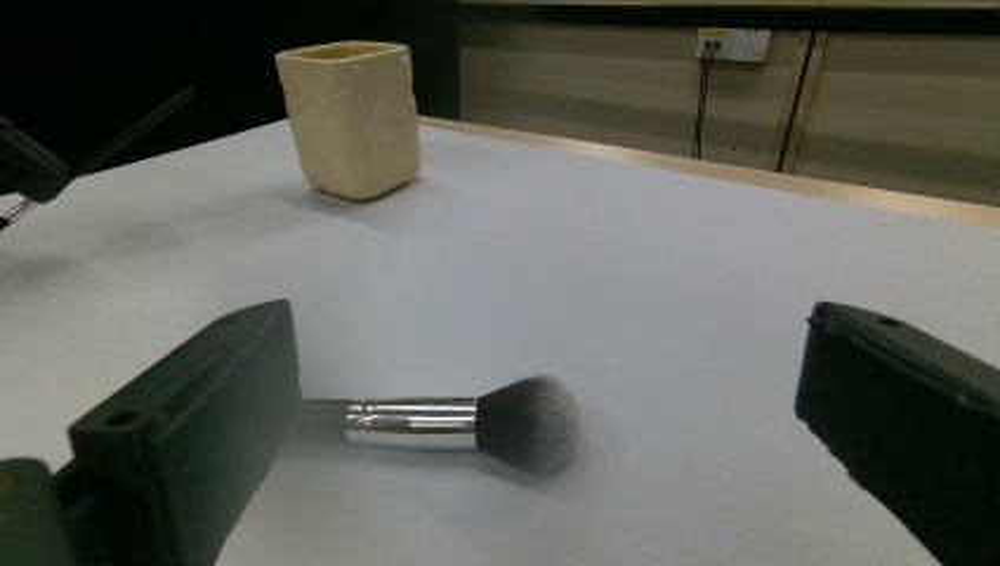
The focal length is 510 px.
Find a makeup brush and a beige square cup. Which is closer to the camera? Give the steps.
Makeup brush: at (515, 423), depth ≈ 18.4 cm
Beige square cup: at (345, 76), depth ≈ 35.8 cm
Comparison: 18.4 < 35.8
Answer: makeup brush
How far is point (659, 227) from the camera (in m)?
0.36
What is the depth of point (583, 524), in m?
0.17
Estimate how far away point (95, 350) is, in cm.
26.4
